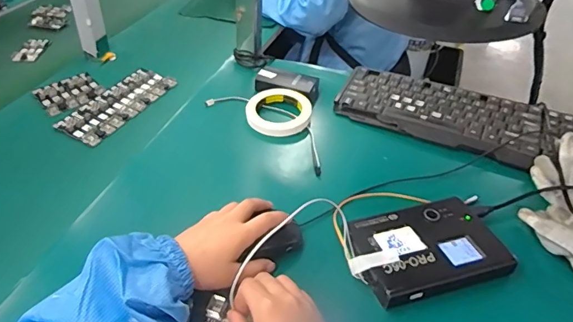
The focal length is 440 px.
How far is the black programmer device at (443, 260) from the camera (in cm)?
48.7
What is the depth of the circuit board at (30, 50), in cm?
102.3
